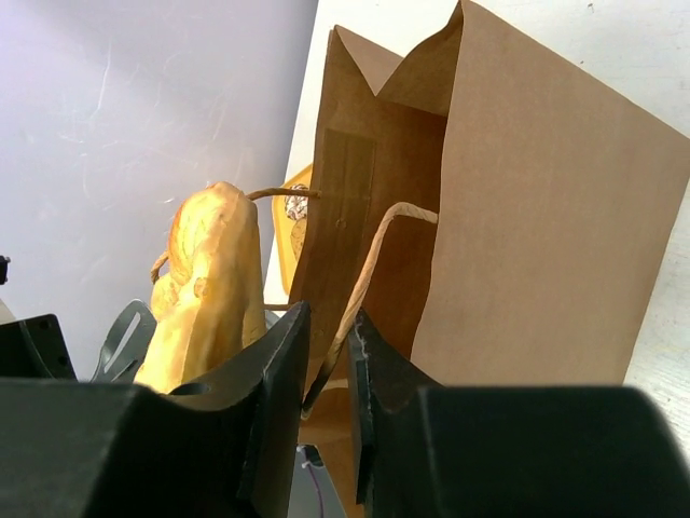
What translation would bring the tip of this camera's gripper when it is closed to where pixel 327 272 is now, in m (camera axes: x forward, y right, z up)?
(0.128, -0.006, 0.012)

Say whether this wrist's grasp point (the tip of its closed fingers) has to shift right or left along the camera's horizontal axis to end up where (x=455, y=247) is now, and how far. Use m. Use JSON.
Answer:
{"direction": "right", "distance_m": 0.055}

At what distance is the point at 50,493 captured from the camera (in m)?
0.029

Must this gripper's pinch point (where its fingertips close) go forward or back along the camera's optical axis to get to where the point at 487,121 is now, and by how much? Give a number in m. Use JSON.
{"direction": "forward", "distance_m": 0.044}

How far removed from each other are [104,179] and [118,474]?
30.25 inches

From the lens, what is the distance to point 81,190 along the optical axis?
26.28 inches

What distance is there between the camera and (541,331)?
0.256m

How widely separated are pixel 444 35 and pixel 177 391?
0.180 m

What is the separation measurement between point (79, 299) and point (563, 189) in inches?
29.64

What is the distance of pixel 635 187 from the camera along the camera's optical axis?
30.1 centimetres

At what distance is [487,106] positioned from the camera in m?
0.193

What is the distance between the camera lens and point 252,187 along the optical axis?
0.848 m

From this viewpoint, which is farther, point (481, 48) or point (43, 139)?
point (43, 139)

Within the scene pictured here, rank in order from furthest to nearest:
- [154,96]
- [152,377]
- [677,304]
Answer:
[154,96], [677,304], [152,377]

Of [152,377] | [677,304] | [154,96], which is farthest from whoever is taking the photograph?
[154,96]

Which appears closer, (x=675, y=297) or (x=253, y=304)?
(x=253, y=304)

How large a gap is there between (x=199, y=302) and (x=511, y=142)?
164 millimetres

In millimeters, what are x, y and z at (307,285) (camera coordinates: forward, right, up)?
(272, -24, -13)

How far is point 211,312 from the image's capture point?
4.96 inches

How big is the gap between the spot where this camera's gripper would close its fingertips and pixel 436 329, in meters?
0.064

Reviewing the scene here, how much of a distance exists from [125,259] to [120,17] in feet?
1.257

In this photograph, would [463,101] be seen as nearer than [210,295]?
No

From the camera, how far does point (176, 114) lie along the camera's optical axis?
2.365ft

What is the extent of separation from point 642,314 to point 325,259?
30.1cm

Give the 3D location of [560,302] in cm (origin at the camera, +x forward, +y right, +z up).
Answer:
(26.4, 13.5, -2.3)

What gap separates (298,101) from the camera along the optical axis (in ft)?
2.798

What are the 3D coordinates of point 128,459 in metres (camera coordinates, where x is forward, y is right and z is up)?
(0.031, -0.016, -0.014)
